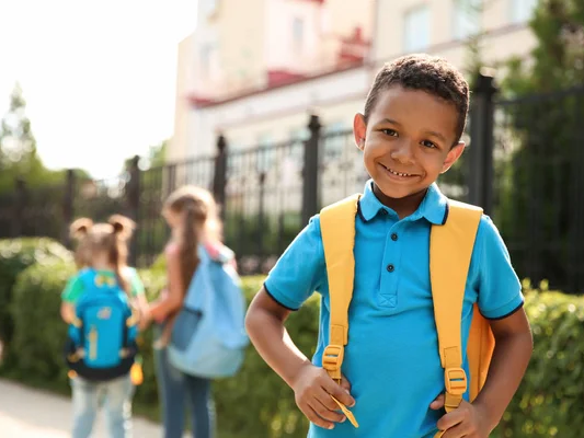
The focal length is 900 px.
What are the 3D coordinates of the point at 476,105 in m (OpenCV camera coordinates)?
(1.34, -0.83, 6.59)

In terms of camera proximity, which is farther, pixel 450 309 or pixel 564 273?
pixel 564 273

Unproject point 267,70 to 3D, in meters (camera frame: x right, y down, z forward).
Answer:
(-0.76, -4.66, 28.28)

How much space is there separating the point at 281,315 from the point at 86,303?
3.58 meters

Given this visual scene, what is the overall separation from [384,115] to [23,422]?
681 cm

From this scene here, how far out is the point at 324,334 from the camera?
7.29ft

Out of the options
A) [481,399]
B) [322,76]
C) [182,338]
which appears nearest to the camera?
[481,399]

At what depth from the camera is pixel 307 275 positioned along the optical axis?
7.18ft

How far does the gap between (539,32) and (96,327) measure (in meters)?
5.21

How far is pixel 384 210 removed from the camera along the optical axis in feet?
7.20

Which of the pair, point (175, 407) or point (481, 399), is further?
point (175, 407)

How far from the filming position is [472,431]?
2.01 m

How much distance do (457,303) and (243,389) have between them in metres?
5.16

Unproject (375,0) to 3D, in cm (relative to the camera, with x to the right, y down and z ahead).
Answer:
(205, -539, 2224)

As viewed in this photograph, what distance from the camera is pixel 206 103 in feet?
93.6

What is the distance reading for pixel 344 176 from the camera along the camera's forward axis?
8.31 m

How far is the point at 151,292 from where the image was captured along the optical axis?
331 inches

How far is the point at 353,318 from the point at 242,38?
92.9 ft

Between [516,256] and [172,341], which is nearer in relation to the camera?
[172,341]

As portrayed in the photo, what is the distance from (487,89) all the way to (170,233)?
524 cm

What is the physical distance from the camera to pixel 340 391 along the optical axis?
79.7 inches

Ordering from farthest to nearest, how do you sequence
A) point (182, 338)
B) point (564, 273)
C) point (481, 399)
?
point (564, 273) > point (182, 338) > point (481, 399)

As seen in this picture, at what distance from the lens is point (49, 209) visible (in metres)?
15.0
